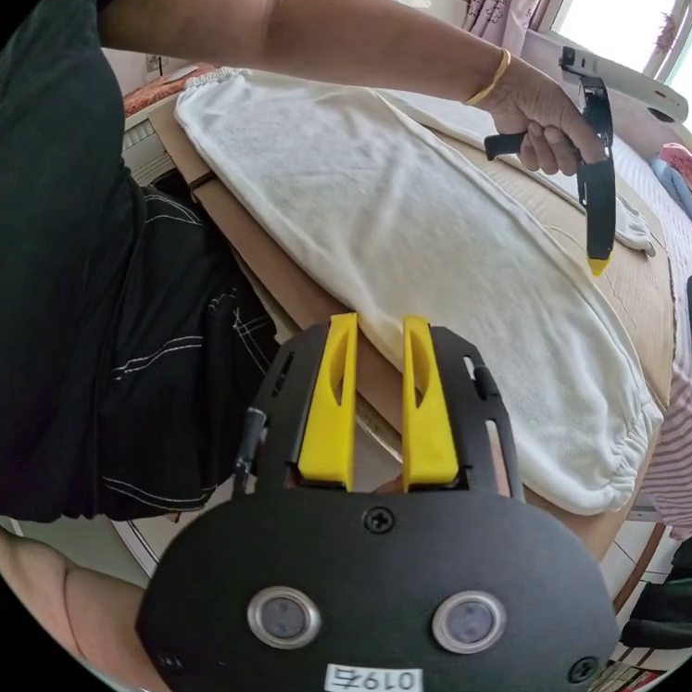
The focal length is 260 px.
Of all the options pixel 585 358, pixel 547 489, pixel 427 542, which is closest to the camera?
pixel 427 542

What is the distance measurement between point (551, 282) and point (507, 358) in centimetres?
13.7

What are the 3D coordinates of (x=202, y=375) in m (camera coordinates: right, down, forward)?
(-0.147, 0.032, 0.247)

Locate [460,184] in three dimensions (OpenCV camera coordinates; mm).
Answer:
(163, -234, 307)

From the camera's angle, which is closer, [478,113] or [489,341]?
[489,341]

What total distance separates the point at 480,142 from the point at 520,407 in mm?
476

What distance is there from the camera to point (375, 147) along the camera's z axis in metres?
0.334

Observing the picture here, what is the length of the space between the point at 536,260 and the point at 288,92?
0.621 metres

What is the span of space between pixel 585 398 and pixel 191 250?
19.58 inches

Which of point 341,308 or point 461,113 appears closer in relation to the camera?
point 341,308

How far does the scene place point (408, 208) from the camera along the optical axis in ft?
0.957

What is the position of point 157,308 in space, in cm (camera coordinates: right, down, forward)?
(-19.8, -3.4, 23.3)

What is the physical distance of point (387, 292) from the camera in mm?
256

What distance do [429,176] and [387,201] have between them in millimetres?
92

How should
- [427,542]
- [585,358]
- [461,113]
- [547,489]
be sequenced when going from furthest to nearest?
[461,113] > [585,358] > [547,489] > [427,542]

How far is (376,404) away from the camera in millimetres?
226

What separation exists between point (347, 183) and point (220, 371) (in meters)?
0.279

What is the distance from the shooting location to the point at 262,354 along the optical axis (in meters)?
0.264

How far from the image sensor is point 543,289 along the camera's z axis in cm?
25.6

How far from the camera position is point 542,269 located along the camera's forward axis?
0.264 m

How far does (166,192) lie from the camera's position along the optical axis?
0.334 m

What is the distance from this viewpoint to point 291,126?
357 mm

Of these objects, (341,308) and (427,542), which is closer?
(427,542)
